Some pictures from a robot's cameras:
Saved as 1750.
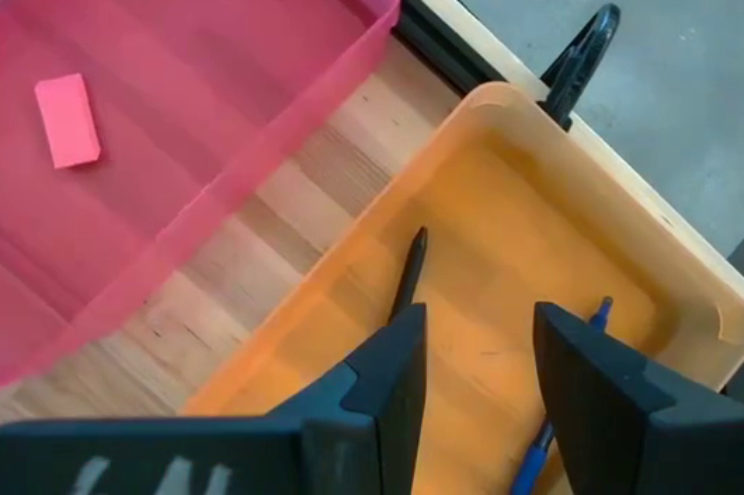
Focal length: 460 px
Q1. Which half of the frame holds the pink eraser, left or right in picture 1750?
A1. left

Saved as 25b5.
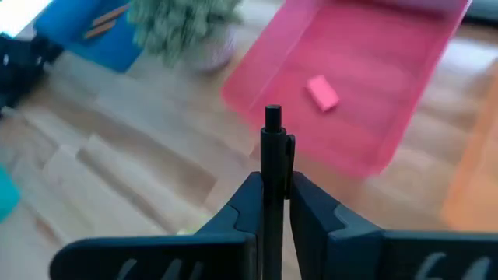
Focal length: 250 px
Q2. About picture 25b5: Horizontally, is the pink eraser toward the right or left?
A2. right

